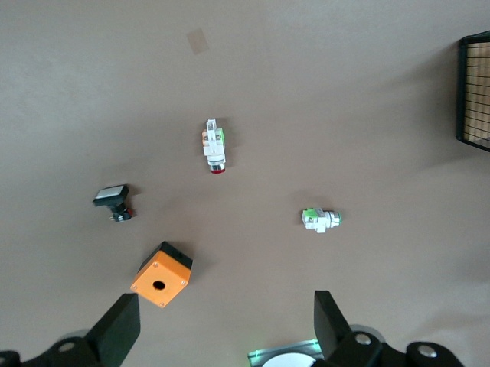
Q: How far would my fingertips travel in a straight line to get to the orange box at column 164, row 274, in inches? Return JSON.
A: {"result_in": 14.9}
